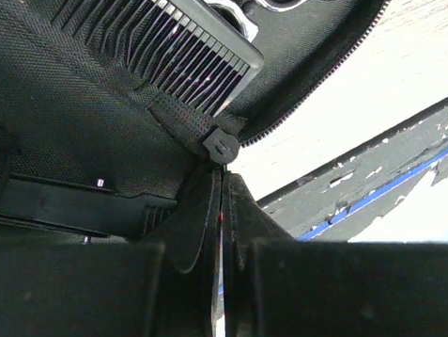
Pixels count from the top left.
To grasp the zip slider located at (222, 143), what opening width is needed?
1.3 cm
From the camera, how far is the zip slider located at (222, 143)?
14.2 cm
